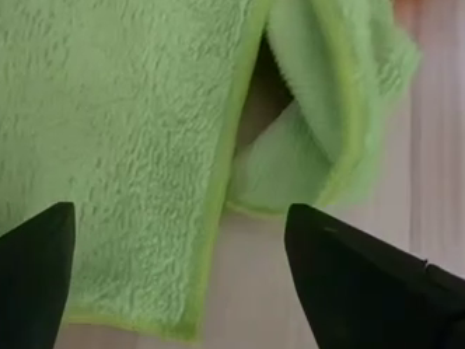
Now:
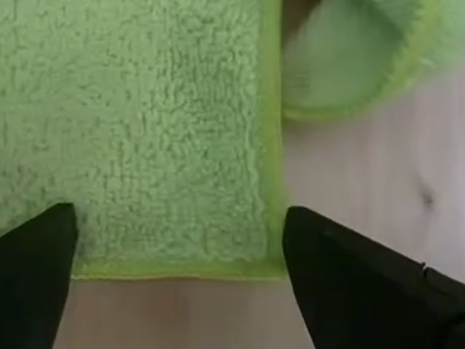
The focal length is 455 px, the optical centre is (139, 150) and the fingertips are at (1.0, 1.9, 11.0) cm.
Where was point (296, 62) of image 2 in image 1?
[245, 170]
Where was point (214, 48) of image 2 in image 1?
[182, 144]
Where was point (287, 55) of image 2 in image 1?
[237, 163]
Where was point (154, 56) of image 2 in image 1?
[128, 135]
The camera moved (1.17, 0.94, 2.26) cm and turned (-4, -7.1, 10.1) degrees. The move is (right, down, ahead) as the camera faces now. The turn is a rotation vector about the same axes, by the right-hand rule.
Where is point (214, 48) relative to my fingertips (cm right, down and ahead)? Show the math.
Same point in image 1: (182, 144)
Lens distortion: small
Without the rotation = (182, 144) rotated by (4, 7.1, -10.1) degrees = (235, 99)
Disparity in y = 99 - 48 = 51 px
Pixels from centre = 99 - 150 = -51 px
Depth = (focal length × move down - pixels from centre × move ahead) / disparity = (455 × 0.94 - (-51) × 2.26) / 51 = (427.7 - (-115.26)) / 51 = 542.96 / 51 = 10.6 cm
Right of the camera = (x - centre x) × depth / focal length = (214 - 139) × 10.6 / 455 = 1.7 cm
Down from the camera = (y - centre y) × depth / focal length = (48 - 150) × 10.6 / 455 = -2.4 cm
Offset = (right, down, depth) - fingertips = (1.7, -2.4, 10.6) - (1.0, 1.9, 11.0) = (0.7, -4.3, -0.4) cm
Between the fingers? no
